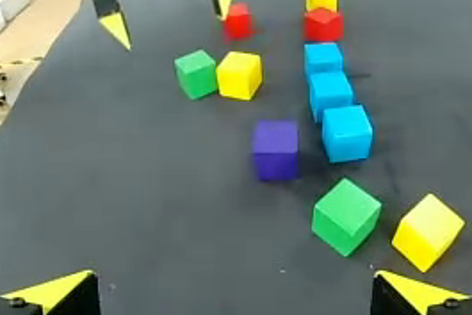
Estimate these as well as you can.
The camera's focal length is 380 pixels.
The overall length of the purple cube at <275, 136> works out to 1.6 in.
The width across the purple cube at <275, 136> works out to 1.2 in.
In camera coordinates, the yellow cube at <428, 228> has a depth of 7.7 in.
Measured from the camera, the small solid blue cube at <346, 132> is 10.2 in away.
